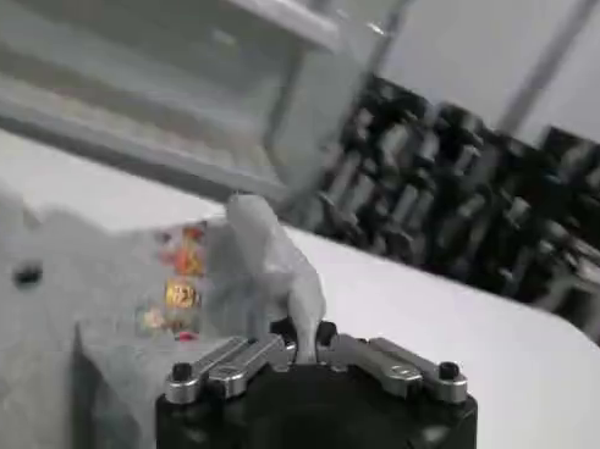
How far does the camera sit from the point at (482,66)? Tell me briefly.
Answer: The camera is separated from the point at (482,66) by 1.68 meters.
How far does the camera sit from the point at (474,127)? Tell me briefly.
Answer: The camera is separated from the point at (474,127) by 1.26 meters.
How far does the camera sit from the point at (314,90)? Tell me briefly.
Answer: The camera is separated from the point at (314,90) by 1.14 meters.
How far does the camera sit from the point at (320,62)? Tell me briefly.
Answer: The camera is separated from the point at (320,62) by 1.11 meters.
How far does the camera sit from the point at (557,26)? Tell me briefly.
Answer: The camera is separated from the point at (557,26) by 1.69 meters.
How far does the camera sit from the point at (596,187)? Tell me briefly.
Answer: The camera is separated from the point at (596,187) by 1.39 meters.
